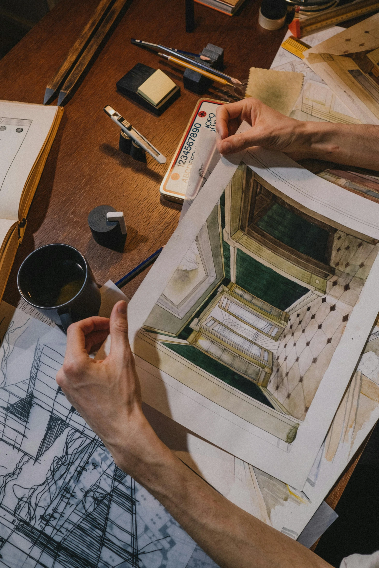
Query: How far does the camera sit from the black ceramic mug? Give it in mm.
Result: about 460 mm
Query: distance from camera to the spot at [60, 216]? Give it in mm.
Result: about 558 mm
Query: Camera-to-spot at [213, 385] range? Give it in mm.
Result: about 463 mm
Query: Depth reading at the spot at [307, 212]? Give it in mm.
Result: about 514 mm
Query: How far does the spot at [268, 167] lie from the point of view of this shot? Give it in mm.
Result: about 529 mm
